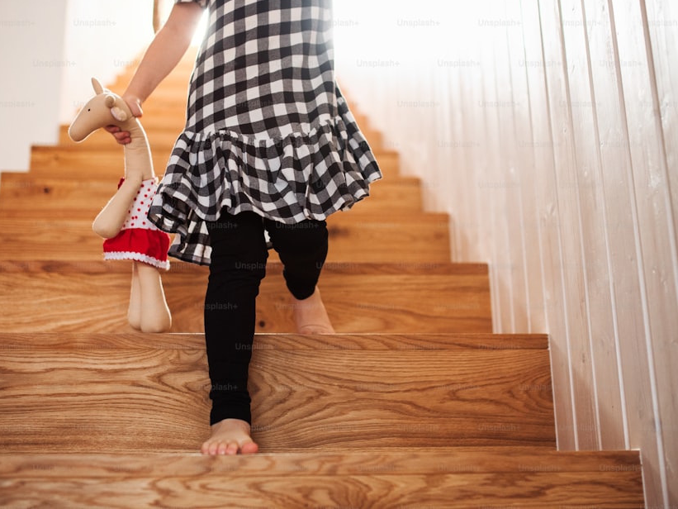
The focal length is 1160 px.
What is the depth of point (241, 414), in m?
1.559
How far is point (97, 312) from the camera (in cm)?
189.2
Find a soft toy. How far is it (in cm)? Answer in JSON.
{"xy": [130, 211], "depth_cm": 175.5}
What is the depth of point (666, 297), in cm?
146.4
